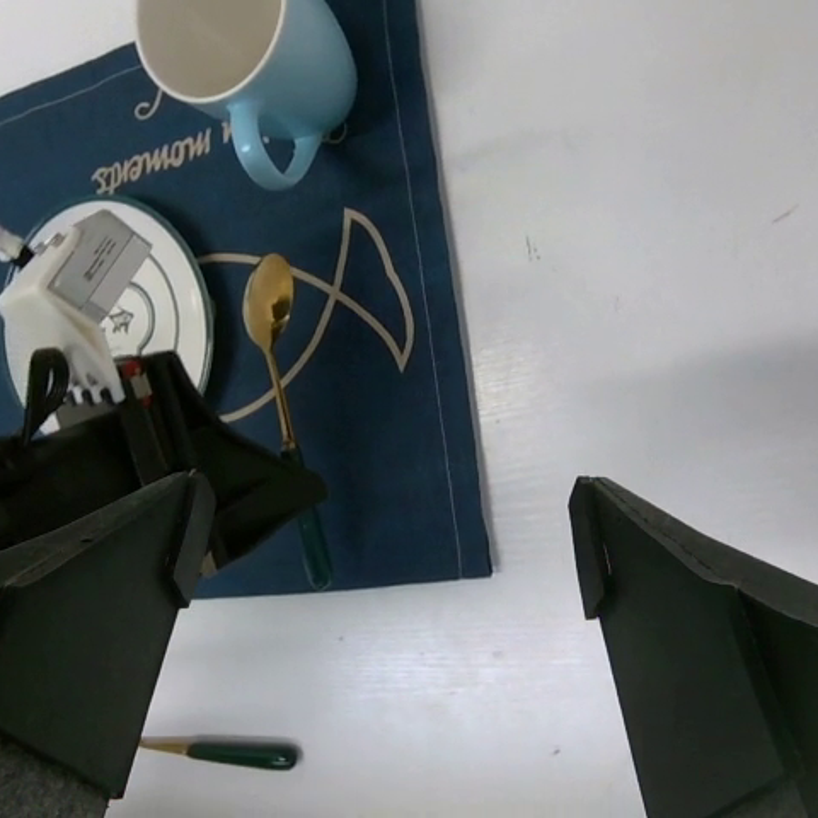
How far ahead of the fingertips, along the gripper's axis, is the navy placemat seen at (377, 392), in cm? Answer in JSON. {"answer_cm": 17.6}
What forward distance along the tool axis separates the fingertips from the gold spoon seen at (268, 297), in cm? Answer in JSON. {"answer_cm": 19.4}
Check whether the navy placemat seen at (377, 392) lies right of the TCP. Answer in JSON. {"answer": false}
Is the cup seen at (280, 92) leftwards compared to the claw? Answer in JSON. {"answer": true}
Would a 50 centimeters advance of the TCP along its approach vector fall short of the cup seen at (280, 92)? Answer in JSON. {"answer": false}
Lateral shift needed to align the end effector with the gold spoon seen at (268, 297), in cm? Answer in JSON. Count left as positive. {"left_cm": 7.4}
